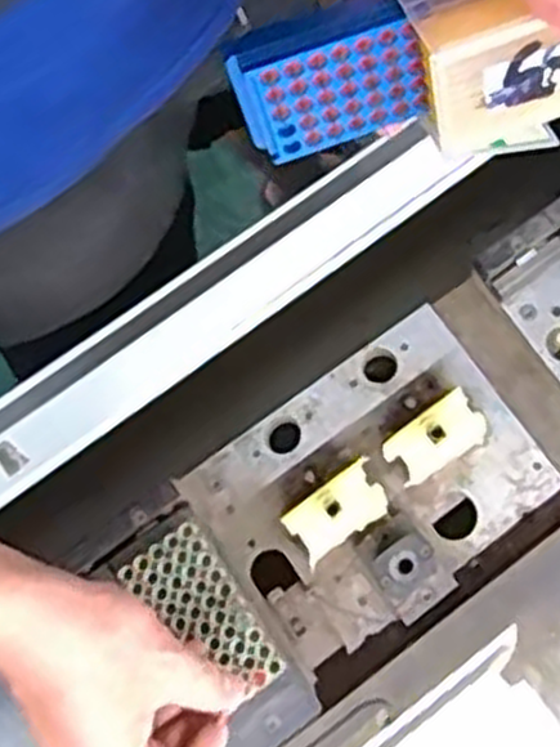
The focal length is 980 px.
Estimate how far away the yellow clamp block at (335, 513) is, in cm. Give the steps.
Opposite edges: (296, 540), (379, 483)
True size: about 6.0 cm
Size in pixels = sqrt((379 - 296)^2 + (540 - 483)^2) = 101 px
Distance from the camera = focal length * true size / size in pixels = 980 * 6.0 / 101 = 58.2 cm
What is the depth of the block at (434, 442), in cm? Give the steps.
Opposite edges: (400, 470), (480, 411)
True size: about 6.1 cm
Size in pixels = sqrt((480 - 400)^2 + (470 - 411)^2) = 99 px
Distance from the camera = focal length * true size / size in pixels = 980 * 6.1 / 99 = 60.4 cm
